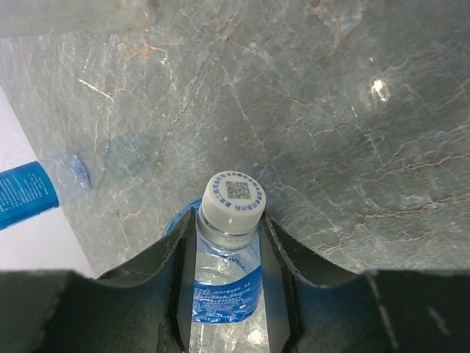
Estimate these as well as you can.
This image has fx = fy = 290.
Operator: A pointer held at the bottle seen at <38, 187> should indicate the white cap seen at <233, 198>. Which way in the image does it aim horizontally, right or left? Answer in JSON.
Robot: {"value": "right"}
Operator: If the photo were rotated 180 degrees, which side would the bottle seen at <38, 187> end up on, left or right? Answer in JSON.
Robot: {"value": "right"}
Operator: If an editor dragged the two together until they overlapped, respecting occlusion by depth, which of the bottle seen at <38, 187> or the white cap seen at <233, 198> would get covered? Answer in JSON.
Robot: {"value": "the bottle"}
